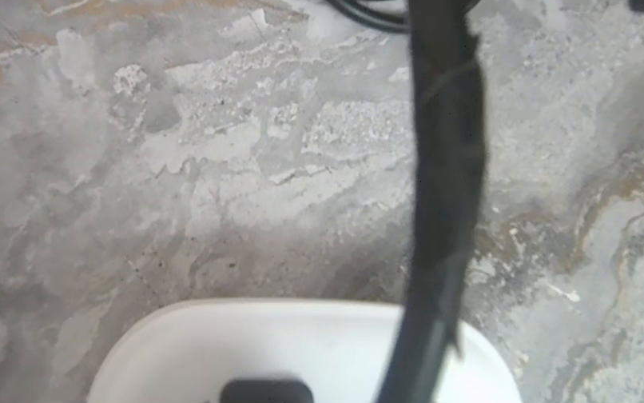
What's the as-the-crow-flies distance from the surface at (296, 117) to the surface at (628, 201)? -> 11.0 centimeters
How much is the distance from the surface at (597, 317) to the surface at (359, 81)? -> 9.6 centimeters
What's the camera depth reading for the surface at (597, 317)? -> 17.0 centimeters
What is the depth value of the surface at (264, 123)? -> 14.7 centimeters
